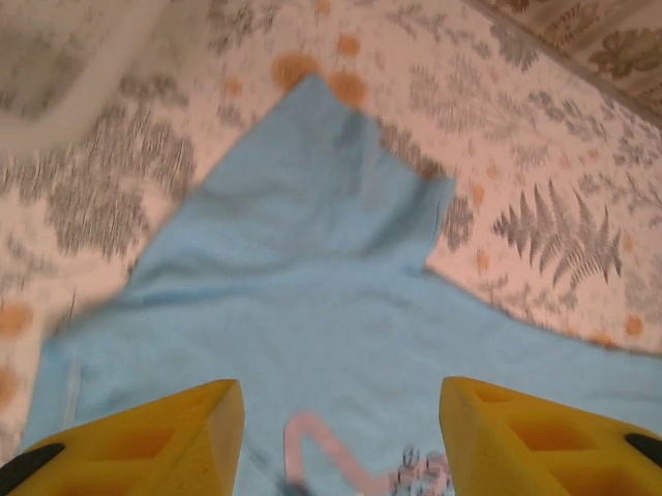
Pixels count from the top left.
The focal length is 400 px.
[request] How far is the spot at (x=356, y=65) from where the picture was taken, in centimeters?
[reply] It's about 33.0 cm away.
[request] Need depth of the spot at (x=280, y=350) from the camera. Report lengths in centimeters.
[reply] It's roughly 27.9 cm from the lens.
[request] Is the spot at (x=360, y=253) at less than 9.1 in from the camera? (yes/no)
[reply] no
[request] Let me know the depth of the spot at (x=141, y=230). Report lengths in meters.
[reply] It's 0.262 m away.
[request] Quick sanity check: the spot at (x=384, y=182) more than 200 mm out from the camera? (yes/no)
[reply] yes
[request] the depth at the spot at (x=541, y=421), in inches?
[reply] 2.8 in or so.
